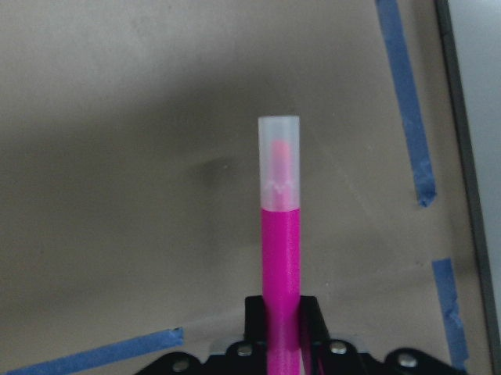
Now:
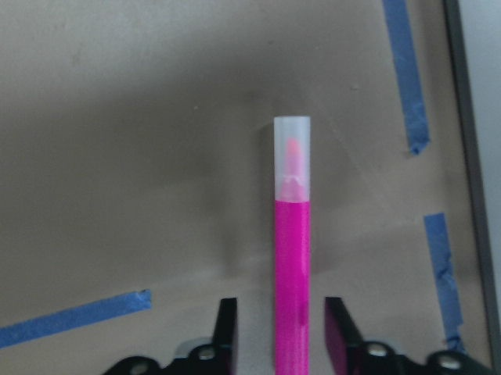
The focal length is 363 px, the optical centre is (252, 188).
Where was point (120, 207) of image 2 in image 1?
[157, 254]
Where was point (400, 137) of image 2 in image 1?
[409, 191]
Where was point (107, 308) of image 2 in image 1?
[143, 344]
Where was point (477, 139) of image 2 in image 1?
[479, 194]
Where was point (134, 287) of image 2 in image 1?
[167, 325]
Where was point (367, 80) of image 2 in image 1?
[379, 141]
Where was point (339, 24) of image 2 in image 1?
[354, 93]
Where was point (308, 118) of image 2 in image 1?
moved
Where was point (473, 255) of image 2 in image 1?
[478, 296]
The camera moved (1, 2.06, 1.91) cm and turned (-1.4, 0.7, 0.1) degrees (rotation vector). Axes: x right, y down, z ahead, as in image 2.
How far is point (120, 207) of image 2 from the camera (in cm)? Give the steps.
Same point in image 1: (157, 254)
Lens distortion: small
Corrected for the turn = (157, 254) rotated by (1.4, -0.7, -0.1) degrees = (153, 245)
Disparity in y = 245 - 207 = 38 px
Pixels from centre = 245 - 188 = 57 px
Depth = (focal length * move down - pixels from centre * move ahead) / disparity = (363 * 2.06 - 57 * 1.91) / 38 = (747.78 - 108.87) / 38 = 638.91 / 38 = 16.8 cm
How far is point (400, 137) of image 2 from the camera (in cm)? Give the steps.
Same point in image 1: (409, 191)
Lens distortion: small
Corrected for the turn = (409, 191) rotated by (1.4, -0.7, -0.1) degrees = (404, 182)
Disparity in y = 182 - 137 = 45 px
Pixels from centre = 182 - 188 = -6 px
Depth = (focal length * move down - pixels from centre * move ahead) / disparity = (363 * 2.06 - (-6) * 1.91) / 45 = (747.78 - (-11.46)) / 45 = 759.24 / 45 = 16.9 cm
